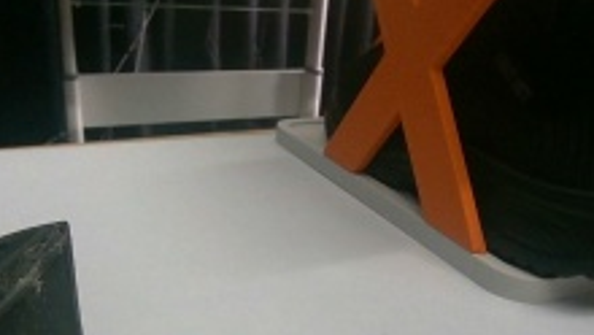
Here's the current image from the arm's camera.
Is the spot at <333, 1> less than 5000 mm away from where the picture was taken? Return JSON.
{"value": true}

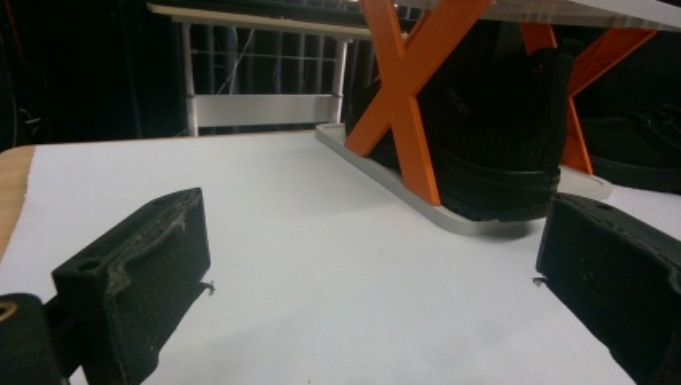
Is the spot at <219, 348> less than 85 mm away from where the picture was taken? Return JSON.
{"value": false}

